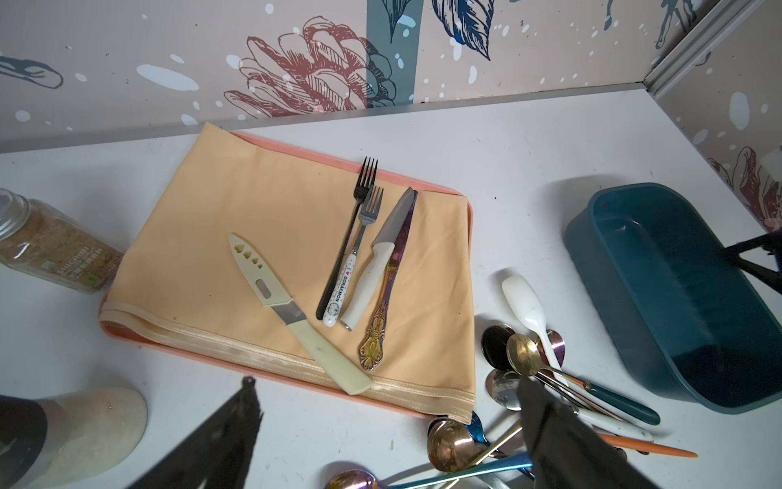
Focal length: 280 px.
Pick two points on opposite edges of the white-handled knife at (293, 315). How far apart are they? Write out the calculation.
Real size ≈ 21.8 cm
Opposite edges: (229, 243), (361, 392)
Size in the image = √((361 - 229)² + (392 - 243)²) = 199 px
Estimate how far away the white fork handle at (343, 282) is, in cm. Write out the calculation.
Real size ≈ 8.2 cm
Opposite edges: (327, 325), (354, 254)
Size in the image = √((354 - 327)² + (325 - 254)²) = 76 px
Depth = focal length · real size / size in the image = 280 · 8.2 / 76 = 30.2 cm
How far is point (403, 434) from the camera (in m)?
0.28
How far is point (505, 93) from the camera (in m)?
0.55
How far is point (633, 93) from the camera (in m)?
0.57
